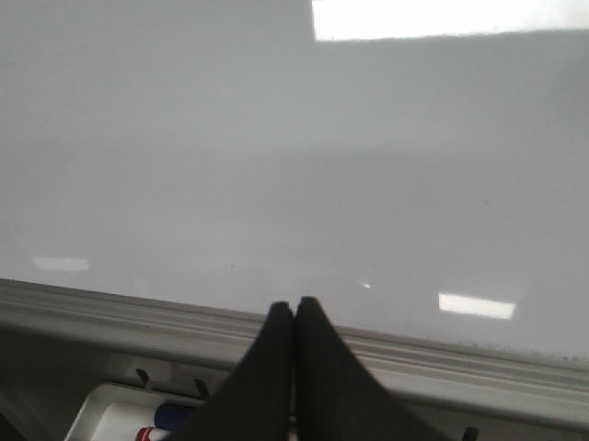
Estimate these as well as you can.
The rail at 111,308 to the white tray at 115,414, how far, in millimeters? approximately 75 mm
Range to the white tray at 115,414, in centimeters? approximately 28.5 cm
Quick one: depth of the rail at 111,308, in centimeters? approximately 26.2 cm
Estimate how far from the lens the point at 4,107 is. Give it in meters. approximately 0.284 m
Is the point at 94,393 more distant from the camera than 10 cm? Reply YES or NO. YES
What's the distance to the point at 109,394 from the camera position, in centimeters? approximately 29.3 cm
